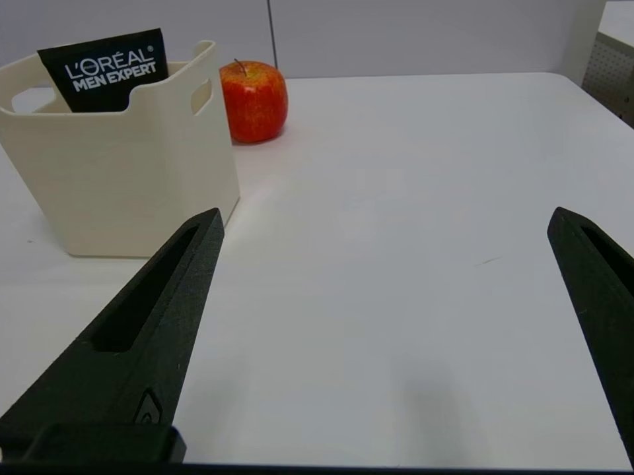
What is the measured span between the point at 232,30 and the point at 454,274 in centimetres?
48.8

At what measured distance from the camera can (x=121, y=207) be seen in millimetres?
266

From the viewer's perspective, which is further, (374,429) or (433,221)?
(433,221)

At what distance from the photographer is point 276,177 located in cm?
38.8

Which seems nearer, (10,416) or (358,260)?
(10,416)

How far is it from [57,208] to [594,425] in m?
0.32

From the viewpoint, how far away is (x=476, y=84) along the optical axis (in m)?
0.55

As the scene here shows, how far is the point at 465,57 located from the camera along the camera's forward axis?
0.58 m

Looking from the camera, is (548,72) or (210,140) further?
(548,72)

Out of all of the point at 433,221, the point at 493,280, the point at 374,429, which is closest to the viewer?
the point at 374,429

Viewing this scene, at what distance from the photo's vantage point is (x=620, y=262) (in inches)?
3.47

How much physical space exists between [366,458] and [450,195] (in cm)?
22.5

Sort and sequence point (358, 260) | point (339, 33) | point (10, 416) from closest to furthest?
point (10, 416), point (358, 260), point (339, 33)

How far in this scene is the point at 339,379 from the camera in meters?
0.22

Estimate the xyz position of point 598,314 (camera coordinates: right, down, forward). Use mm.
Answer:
(60, 16, 87)

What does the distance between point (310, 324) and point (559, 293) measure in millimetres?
150

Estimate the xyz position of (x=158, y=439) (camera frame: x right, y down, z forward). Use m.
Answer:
(-0.021, 0.027, 0.057)

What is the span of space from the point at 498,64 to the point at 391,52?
5.92 inches

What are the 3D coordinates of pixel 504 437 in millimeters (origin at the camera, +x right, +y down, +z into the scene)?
(83, 89, 183)

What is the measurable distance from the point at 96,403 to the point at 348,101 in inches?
20.14

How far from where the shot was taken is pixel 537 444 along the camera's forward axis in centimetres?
17.9

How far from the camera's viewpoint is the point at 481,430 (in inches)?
7.35

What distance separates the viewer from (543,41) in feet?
1.82
